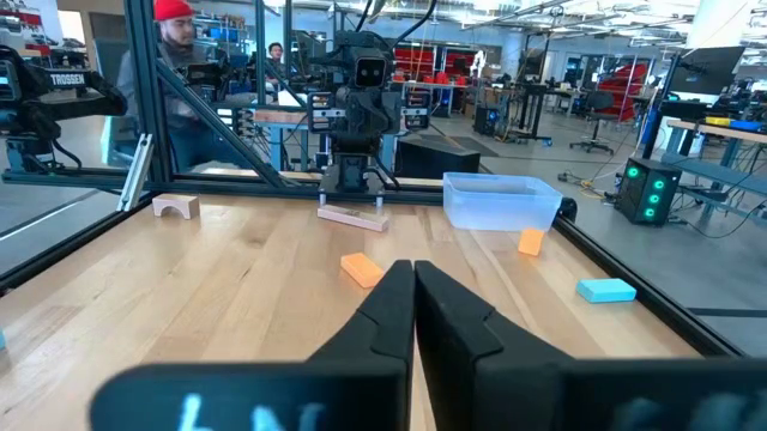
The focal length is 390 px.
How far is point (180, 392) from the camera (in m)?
0.035
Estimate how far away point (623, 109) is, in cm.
420.9
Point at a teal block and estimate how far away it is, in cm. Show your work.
Location: (608, 289)
Edges: (578, 290), (635, 290)
Size in pixels = 635 - 578 = 57 px
True size: about 6.9 cm
Depth = focal length * true size / size in pixels = 390 * 6.9 / 57 = 47.2 cm
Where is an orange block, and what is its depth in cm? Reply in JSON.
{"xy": [357, 265], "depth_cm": 50.3}
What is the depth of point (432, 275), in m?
0.097
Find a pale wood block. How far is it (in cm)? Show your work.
Location: (182, 202)
Edges: (152, 204), (198, 208)
Size in pixels = sqrt((198 - 152)^2 + (208 - 204)^2) = 46 px
True size: about 7.7 cm
Depth = focal length * true size / size in pixels = 390 * 7.7 / 46 = 65.3 cm
